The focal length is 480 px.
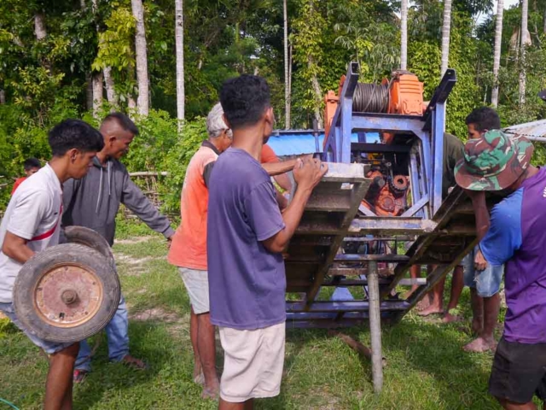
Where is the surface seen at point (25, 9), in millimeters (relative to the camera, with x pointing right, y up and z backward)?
(-7235, 5691, -14094)

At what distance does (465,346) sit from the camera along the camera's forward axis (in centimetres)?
442

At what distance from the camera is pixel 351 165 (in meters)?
2.54

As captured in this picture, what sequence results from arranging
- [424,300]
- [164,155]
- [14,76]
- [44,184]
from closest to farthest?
1. [44,184]
2. [424,300]
3. [164,155]
4. [14,76]

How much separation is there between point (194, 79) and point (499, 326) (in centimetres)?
1448

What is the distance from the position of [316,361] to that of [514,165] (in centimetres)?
260

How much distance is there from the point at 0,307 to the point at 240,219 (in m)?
1.78

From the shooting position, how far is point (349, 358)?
4254 mm

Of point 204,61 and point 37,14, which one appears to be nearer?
point 37,14

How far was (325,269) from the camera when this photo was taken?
11.8ft

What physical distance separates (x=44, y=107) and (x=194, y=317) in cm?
1293

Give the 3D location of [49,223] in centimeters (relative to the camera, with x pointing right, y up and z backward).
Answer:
(-134, -11, -288)

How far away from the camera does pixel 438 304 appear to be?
5461mm

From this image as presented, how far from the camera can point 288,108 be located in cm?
2178

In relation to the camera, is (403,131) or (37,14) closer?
(403,131)

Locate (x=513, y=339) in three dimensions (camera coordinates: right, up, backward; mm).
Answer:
(1195, -669, -2402)

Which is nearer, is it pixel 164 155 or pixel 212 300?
pixel 212 300

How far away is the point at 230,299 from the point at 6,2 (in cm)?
1501

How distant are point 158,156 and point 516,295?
10085 millimetres

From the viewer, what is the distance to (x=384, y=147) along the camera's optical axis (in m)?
4.98

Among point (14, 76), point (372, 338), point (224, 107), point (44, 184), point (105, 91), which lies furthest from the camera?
point (105, 91)

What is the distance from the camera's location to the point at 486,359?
4.25m

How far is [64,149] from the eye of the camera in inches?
116
